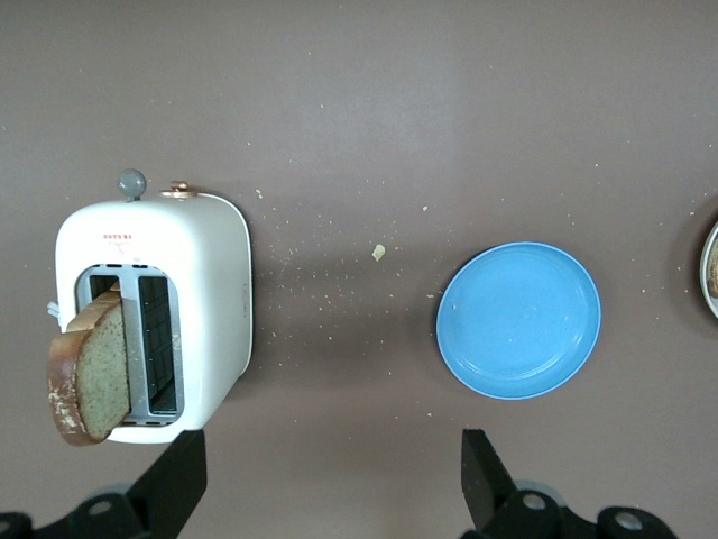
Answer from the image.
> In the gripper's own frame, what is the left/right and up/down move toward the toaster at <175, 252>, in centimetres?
left 14.6, up 6.3
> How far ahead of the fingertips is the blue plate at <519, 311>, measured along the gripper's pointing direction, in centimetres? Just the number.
37.3
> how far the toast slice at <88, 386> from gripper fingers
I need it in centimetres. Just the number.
25.6
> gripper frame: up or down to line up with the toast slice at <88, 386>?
down
